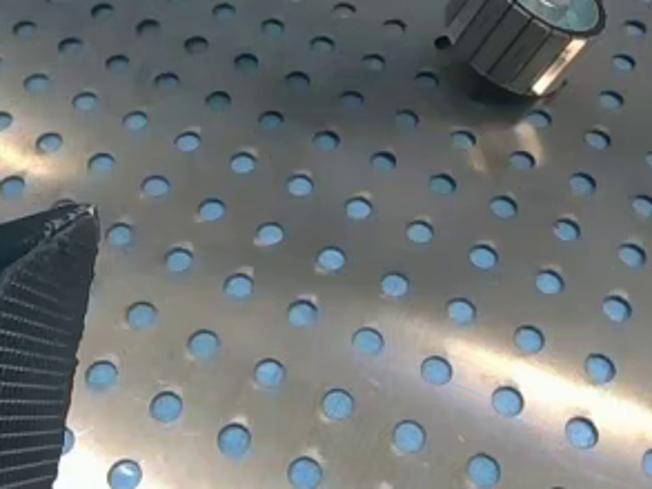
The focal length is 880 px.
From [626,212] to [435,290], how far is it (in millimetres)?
57

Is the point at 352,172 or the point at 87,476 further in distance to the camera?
the point at 352,172

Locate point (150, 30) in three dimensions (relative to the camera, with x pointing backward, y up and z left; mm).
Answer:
(-252, 63, 52)

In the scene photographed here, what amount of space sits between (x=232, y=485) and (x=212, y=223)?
6.4 cm

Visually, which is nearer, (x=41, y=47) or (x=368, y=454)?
(x=368, y=454)

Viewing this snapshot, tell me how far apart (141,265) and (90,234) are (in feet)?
0.364

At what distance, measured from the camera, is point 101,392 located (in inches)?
7.50

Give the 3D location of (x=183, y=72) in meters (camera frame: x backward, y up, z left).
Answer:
(-0.244, 0.049, 0.040)

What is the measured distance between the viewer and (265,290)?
207 millimetres

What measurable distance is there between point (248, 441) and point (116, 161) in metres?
0.081

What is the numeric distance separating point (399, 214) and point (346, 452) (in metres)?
0.062

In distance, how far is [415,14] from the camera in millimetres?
264

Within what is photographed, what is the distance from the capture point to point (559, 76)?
0.238 meters

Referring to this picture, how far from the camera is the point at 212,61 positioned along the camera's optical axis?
0.247 m

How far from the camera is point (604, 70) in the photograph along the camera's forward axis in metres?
0.257

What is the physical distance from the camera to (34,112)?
0.232 meters

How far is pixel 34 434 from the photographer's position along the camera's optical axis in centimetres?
8.3

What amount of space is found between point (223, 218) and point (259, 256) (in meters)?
0.014

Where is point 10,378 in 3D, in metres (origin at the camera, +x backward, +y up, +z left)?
(-0.076, -0.011, 0.027)

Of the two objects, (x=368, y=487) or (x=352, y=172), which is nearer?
(x=368, y=487)

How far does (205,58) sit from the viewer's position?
247mm
